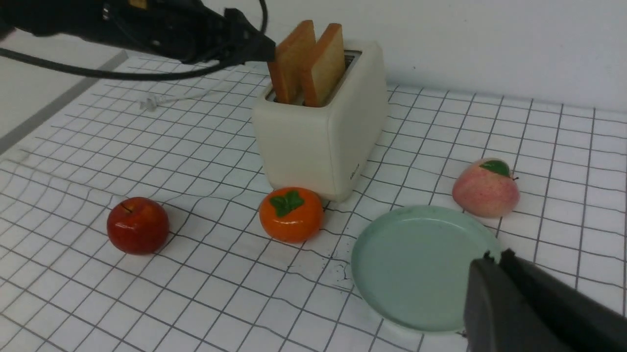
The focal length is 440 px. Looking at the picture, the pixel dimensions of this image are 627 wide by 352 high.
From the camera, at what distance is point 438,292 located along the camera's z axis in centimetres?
53.2

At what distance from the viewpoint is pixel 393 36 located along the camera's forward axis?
81.1 centimetres

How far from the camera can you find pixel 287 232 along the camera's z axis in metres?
0.586

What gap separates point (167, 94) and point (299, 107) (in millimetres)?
551

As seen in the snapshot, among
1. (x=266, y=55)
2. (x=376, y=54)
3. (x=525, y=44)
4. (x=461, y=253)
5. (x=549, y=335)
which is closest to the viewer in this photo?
(x=549, y=335)

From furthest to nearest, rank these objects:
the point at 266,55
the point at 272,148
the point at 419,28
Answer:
the point at 419,28, the point at 272,148, the point at 266,55

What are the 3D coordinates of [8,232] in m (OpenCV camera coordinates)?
(-0.534, 0.083, 0.755)

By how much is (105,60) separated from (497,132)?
3.277 feet

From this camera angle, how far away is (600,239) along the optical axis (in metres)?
0.547

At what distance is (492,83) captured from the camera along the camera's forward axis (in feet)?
2.560

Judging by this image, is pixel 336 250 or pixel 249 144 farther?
pixel 249 144

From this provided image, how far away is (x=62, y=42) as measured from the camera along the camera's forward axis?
1326 millimetres

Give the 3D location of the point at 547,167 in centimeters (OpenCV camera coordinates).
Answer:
(32.4, -2.3, 64.5)

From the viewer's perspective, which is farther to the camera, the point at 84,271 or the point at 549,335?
the point at 84,271

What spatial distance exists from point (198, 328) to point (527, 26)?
64.7 cm

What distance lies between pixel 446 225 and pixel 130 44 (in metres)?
0.433

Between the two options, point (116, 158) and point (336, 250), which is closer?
point (336, 250)

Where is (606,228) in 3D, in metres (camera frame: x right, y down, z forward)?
(0.353, 0.055, 0.556)

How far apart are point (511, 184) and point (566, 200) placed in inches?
3.92

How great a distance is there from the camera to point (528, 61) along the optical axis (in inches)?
28.59

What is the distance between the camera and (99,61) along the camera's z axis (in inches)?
46.56

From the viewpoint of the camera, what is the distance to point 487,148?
2.280 feet

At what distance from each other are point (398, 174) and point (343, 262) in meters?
0.182
